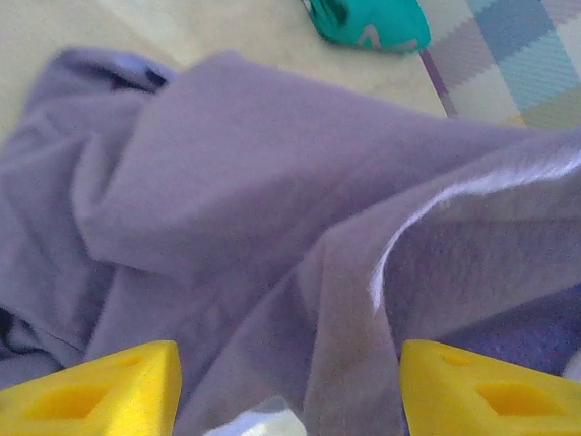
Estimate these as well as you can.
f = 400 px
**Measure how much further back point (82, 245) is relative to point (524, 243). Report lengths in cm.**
7.8

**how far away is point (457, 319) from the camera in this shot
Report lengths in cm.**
10.5

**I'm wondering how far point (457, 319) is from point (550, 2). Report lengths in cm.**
66.8

